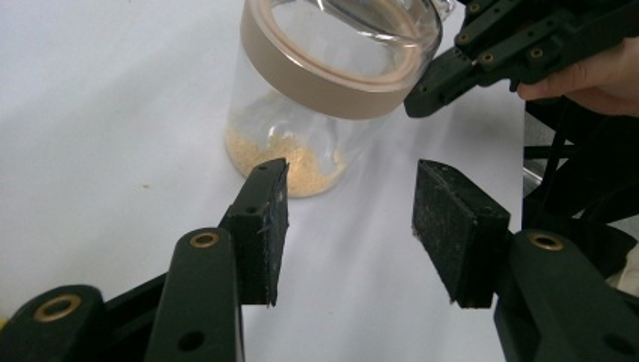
Looking at this photo, what's the depth of the jar at (332, 83) (m)? Number only. -> 0.134
What distance is the spot at (547, 82) from the camera at (m)? Number only. -> 0.192
Is the spot at (214, 272) less than 0.04 m away from where the picture was taken? -> No
